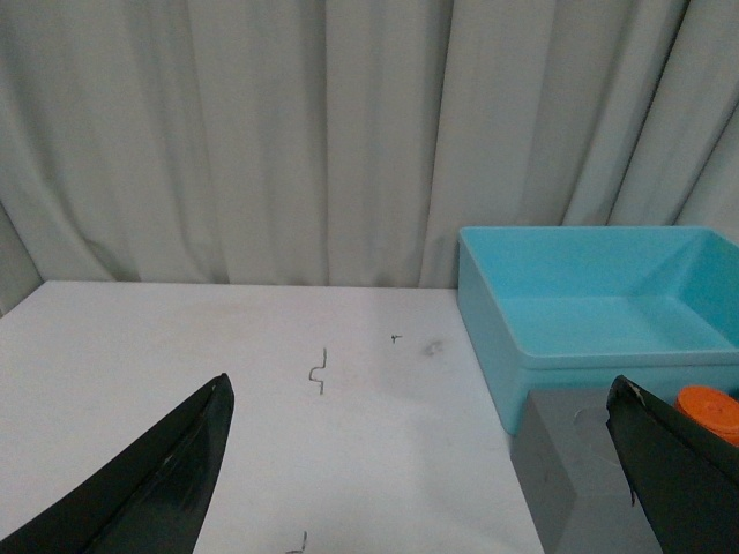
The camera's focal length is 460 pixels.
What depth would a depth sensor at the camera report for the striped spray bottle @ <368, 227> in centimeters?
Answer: Striped spray bottle not found
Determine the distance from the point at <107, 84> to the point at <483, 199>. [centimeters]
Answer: 41.4
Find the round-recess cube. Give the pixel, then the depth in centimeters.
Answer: <572, 463>, 29.0 centimeters
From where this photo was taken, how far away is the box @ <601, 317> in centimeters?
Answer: 56.4
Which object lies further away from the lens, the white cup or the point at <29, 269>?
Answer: Not in view
